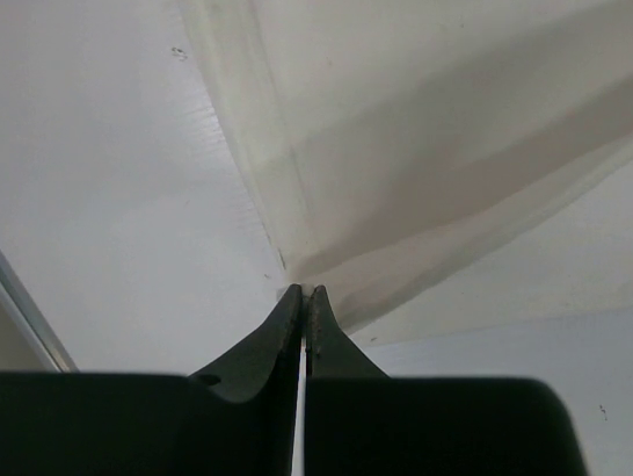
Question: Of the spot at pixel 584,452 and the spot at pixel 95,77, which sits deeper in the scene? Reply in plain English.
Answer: The spot at pixel 584,452.

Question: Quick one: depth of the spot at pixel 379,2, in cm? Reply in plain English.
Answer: I'd say 18.2 cm.

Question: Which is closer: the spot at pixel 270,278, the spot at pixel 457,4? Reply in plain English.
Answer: The spot at pixel 457,4, by the look of it.

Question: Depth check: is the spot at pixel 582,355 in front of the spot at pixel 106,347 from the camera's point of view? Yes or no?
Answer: Yes

